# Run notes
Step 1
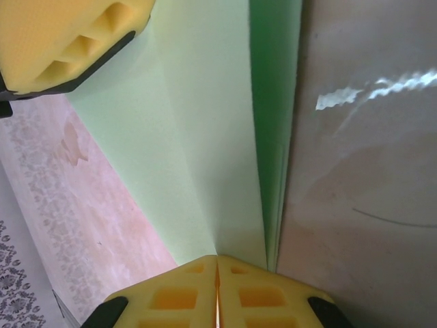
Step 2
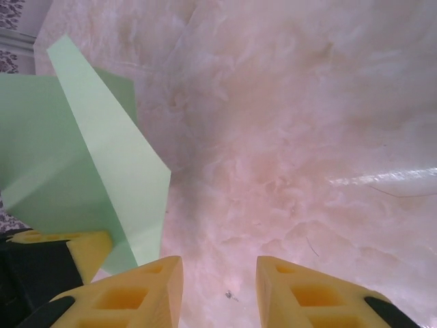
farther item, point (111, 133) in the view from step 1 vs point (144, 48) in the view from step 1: Point (111, 133) in the view from step 1.
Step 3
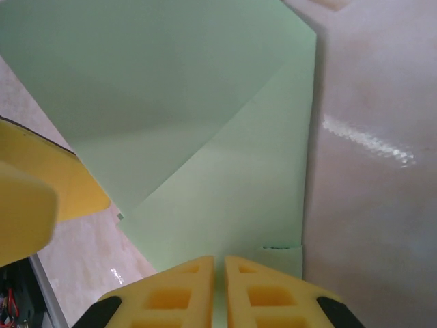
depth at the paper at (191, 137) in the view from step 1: 8cm.
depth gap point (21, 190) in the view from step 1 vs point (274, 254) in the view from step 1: 37cm.
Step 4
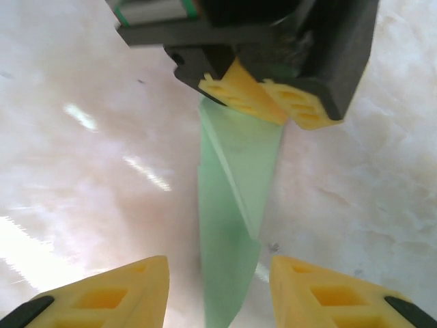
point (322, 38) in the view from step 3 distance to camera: 9cm.
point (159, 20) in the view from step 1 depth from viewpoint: 7cm.
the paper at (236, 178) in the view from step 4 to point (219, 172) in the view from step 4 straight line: 1cm.
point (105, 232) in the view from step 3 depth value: 18cm.
